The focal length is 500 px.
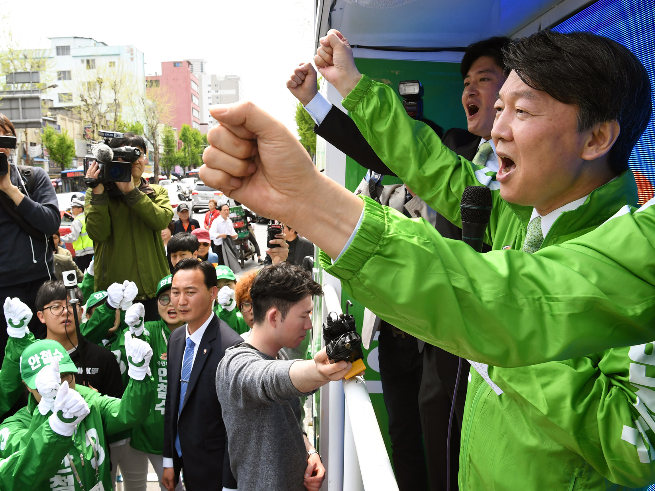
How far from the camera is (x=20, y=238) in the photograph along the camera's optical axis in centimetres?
346

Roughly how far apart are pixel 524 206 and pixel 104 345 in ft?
11.2

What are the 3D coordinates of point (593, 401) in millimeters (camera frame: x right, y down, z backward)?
(539, 318, -1033)

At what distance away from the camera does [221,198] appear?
20343mm

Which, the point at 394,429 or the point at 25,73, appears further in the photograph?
the point at 25,73

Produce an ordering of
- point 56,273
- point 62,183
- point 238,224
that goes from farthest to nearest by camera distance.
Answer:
point 62,183, point 238,224, point 56,273

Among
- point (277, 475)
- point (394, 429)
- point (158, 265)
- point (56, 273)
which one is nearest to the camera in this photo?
point (277, 475)

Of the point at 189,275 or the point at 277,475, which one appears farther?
the point at 189,275

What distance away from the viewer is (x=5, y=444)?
2509mm

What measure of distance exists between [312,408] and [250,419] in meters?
2.53

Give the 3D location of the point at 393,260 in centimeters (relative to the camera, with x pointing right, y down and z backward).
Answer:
(10, 2, -75)

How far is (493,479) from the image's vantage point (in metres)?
1.23

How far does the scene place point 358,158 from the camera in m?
2.21

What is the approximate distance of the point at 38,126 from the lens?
15.2 m

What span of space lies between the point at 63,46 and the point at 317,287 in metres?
80.8

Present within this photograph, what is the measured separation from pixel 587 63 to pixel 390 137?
2.73 feet

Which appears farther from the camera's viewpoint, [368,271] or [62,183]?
[62,183]

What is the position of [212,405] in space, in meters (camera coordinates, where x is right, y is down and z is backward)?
(-0.58, 0.81, -2.52)

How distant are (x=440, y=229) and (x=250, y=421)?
1.16m

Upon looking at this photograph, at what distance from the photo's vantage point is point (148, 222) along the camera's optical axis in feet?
12.8

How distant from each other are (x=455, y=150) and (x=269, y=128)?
5.40 feet

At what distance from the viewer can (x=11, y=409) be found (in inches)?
118

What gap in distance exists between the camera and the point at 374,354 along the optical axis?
3095mm
